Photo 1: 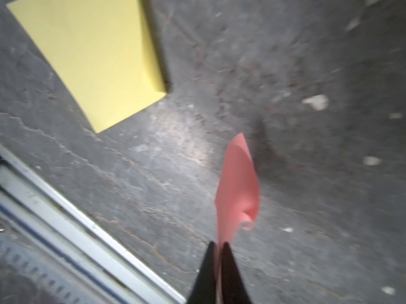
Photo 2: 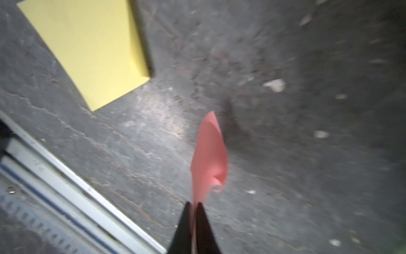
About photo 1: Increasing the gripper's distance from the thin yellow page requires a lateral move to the right.
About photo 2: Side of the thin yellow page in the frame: left.
